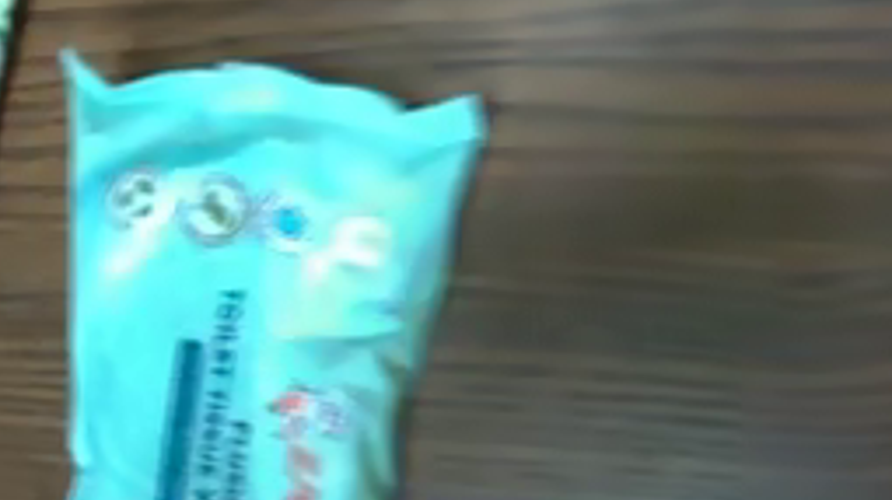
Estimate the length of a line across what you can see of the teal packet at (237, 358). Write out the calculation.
Actual size ≈ 7.6 cm
Opposite edges: (72, 332), (411, 387)
Size in the image = √((411 - 72)² + (387 - 332)²) = 343 px
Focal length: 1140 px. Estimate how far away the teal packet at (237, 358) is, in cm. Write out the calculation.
Depth = focal length · actual size / size in the image = 1140 · 7.6 / 343 = 25.3 cm
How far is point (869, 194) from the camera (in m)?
0.21
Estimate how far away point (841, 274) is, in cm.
21.6
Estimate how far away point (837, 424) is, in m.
0.22
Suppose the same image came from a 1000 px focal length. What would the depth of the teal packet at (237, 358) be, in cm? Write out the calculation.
Depth = focal length · actual size / size in the image = 1000 · 7.6 / 343 = 22.2 cm
